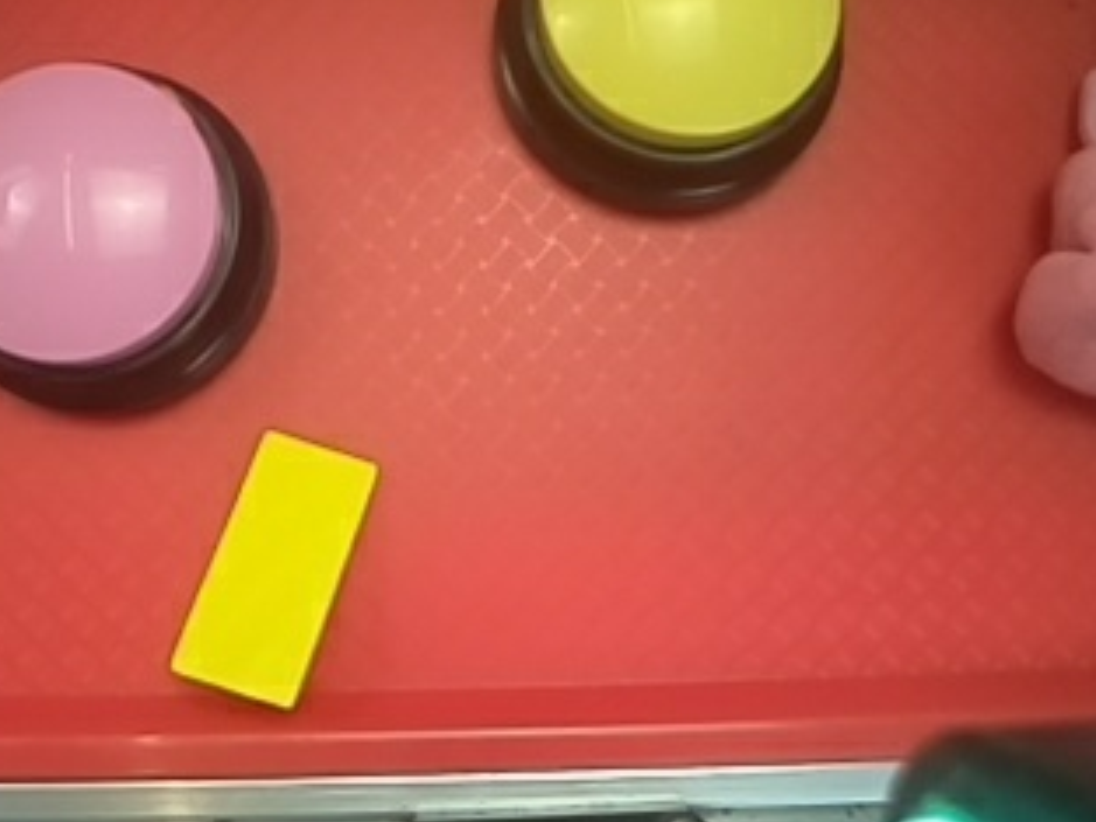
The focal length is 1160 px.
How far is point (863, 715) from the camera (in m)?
0.296
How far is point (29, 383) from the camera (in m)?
0.288
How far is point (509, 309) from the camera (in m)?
0.311
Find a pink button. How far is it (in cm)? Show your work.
Position in the image: (68, 211)
Opposite edges: (71, 64), (71, 365)
Apparent size = 365 - 64 = 301 px
True size ~ 7.2 cm
Distance = focal length * true size / apparent size = 1160 * 7.2 / 301 = 27.7 cm
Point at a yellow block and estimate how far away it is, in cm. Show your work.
Position in the image: (253, 627)
Opposite edges: (231, 691), (318, 447)
Apparent size = sqrt((318 - 231)**2 + (691 - 447)**2) = 259 px
True size ~ 6.4 cm
Distance = focal length * true size / apparent size = 1160 * 6.4 / 259 = 28.7 cm
